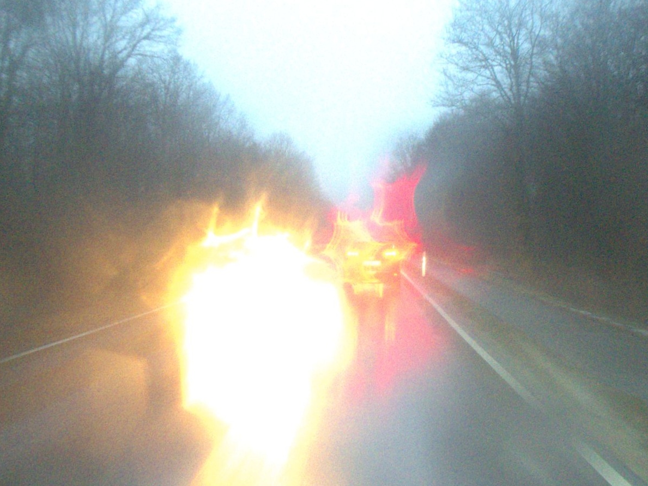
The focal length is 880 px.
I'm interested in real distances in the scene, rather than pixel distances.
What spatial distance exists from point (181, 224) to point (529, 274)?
873 inches

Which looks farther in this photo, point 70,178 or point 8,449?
point 70,178

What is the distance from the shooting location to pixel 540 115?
36.2 meters

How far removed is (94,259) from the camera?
32.7m

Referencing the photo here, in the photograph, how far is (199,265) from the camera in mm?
53494

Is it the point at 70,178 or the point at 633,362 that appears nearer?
the point at 633,362

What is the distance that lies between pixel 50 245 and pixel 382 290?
12.3m

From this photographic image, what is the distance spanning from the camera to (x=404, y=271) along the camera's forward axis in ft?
83.4

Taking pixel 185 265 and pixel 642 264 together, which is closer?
pixel 642 264

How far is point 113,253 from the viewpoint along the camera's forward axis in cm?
3481

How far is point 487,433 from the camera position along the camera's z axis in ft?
23.1

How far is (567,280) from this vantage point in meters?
41.8

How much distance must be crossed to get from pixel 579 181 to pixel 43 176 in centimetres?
2229

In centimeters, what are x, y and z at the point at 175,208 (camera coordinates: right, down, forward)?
(-917, -202, 5554)

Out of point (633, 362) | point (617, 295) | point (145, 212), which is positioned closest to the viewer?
point (633, 362)

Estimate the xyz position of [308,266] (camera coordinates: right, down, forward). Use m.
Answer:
(-0.50, 0.73, 28.47)

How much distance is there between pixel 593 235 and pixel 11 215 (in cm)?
2587

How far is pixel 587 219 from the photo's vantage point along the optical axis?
115ft

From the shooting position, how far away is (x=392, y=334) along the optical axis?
25.5 meters

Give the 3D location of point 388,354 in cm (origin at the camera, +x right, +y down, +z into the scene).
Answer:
(184, 306, 2519)

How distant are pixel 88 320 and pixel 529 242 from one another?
108 feet

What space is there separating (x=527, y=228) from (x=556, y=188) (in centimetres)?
515

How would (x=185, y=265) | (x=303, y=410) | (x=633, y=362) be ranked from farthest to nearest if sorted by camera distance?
(x=185, y=265)
(x=633, y=362)
(x=303, y=410)
